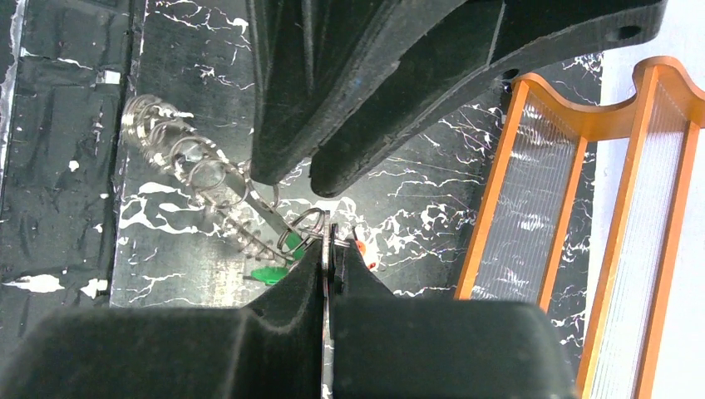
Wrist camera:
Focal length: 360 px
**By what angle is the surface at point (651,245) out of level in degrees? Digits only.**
3

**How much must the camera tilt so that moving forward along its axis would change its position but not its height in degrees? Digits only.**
61

